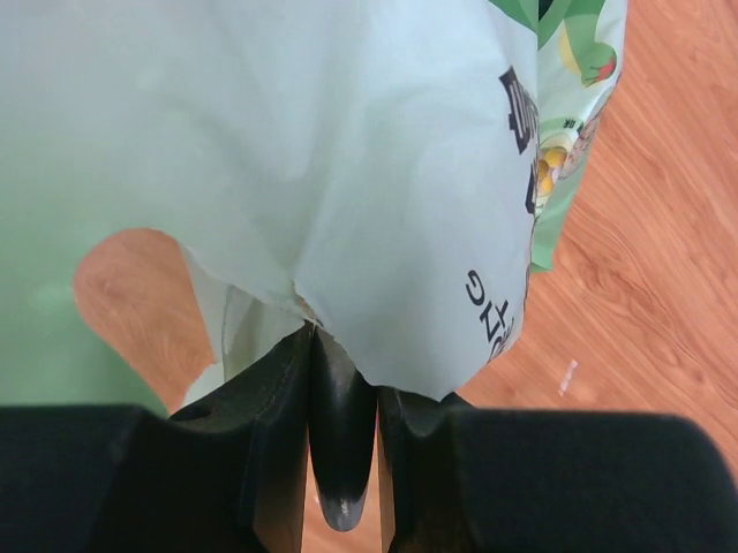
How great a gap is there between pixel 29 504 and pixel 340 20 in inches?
3.72

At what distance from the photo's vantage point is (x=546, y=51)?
16.8 cm

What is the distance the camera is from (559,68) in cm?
16.4

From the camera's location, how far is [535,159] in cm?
12.1

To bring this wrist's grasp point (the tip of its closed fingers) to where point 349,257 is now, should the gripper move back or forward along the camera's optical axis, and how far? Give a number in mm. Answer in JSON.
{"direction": "back", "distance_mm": 52}

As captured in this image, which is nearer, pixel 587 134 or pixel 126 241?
pixel 587 134

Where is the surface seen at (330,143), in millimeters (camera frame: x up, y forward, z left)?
(28, 97, 8)

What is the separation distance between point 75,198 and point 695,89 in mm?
408

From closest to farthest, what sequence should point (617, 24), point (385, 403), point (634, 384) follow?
1. point (385, 403)
2. point (617, 24)
3. point (634, 384)

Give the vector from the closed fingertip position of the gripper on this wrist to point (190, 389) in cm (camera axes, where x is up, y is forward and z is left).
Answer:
(-3.9, 7.4, 8.1)

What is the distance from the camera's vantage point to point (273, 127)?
0.10m

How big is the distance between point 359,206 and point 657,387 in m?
0.35

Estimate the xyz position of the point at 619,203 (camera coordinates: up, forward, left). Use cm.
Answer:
(5.0, 31.5, -18.0)

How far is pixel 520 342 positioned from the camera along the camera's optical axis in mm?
299

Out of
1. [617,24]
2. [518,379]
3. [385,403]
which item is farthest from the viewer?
[518,379]

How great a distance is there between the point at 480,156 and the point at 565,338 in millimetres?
249

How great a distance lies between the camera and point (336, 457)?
0.11 metres

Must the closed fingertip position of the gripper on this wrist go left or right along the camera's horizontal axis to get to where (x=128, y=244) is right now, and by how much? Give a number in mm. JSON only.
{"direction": "left", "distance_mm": 109}

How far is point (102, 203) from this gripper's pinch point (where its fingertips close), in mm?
137

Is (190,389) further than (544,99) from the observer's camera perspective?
Yes

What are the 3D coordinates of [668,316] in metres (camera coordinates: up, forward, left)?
(-0.033, 0.342, -0.233)

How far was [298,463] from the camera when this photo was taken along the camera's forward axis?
10.5 cm

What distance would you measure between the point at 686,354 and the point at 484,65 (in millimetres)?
354

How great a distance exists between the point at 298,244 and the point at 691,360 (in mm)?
384

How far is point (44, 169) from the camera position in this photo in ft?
0.64

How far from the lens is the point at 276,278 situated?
4.01 inches
